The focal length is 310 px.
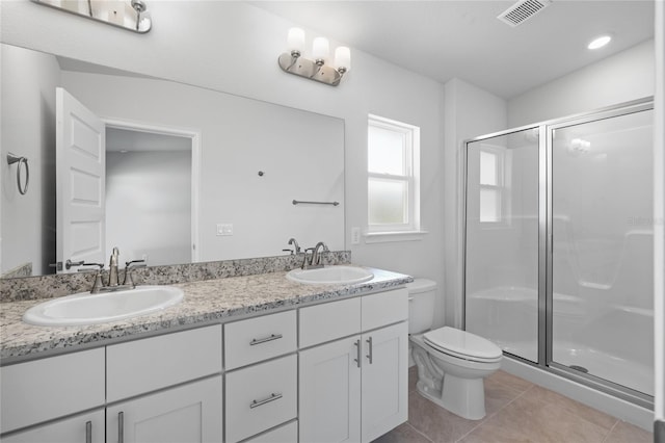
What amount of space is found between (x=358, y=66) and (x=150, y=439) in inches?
93.5

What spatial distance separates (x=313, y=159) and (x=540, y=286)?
194cm

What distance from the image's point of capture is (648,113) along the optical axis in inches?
75.9

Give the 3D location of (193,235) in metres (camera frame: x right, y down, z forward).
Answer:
(-0.72, 0.07, 1.64)

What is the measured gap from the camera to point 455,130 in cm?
278

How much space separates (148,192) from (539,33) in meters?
2.69

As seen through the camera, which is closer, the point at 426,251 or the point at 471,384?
the point at 471,384

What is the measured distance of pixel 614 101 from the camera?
2510 millimetres

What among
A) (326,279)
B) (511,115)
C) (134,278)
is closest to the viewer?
(134,278)

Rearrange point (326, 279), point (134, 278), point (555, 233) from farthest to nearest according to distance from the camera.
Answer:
point (555, 233) > point (326, 279) > point (134, 278)

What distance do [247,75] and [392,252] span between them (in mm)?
1595

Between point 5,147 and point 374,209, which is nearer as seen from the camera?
point 5,147

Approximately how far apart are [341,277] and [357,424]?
2.54 ft

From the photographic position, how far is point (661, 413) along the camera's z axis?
37 centimetres

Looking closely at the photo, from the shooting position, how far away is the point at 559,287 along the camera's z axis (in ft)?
7.51

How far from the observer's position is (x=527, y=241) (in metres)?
2.47

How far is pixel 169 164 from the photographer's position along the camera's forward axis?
1.58 m

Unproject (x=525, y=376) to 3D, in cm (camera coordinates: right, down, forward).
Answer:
(145, 117, 236)

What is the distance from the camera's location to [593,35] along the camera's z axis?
2227 millimetres

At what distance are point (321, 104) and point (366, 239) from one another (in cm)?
99

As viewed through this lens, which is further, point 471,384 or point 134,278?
point 471,384

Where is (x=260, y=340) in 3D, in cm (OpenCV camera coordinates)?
(-28, 47, 123)

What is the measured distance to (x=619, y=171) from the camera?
2113 millimetres
